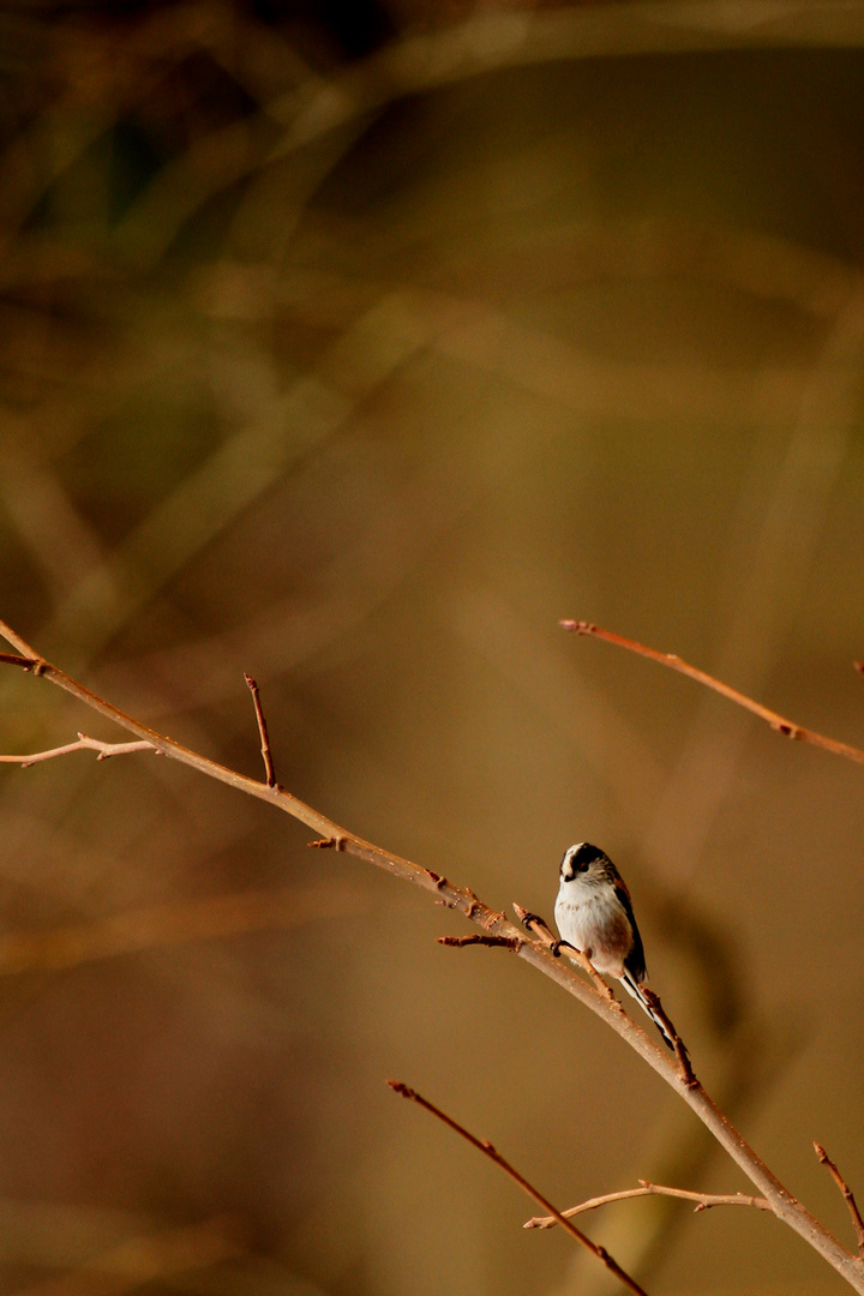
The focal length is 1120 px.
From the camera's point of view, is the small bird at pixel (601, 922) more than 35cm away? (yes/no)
yes
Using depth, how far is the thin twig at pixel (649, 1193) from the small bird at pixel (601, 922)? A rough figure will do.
approximately 14cm
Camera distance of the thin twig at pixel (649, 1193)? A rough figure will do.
approximately 59cm
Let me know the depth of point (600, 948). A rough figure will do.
approximately 60cm
